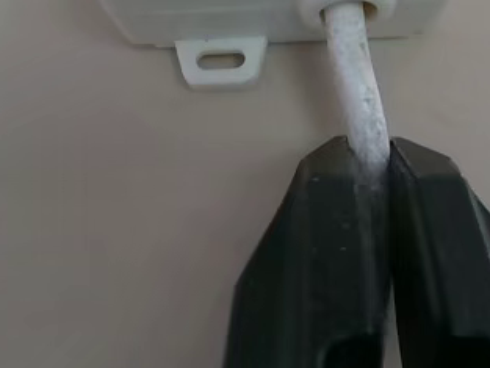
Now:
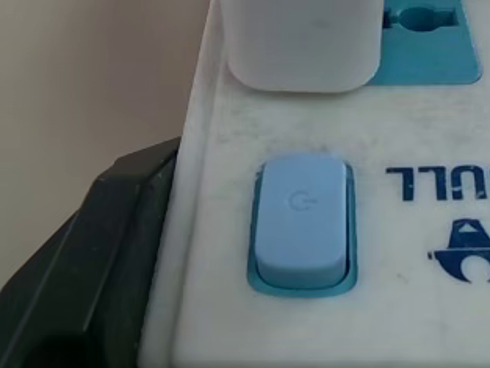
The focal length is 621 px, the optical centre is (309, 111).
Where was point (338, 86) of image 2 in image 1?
out of view
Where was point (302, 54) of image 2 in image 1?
out of view
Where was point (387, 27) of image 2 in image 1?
out of view
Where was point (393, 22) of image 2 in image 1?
out of view
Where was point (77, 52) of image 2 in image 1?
out of view
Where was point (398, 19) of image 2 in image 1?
out of view
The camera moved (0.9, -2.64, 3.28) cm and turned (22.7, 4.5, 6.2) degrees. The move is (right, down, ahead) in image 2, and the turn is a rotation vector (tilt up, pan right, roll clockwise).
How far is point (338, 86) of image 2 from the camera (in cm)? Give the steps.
Match in image 1: out of view, so can't triangulate
Depth ≈ 9.4 cm
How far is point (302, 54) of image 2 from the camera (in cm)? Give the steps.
Match in image 1: out of view, so can't triangulate
Depth ≈ 9.0 cm
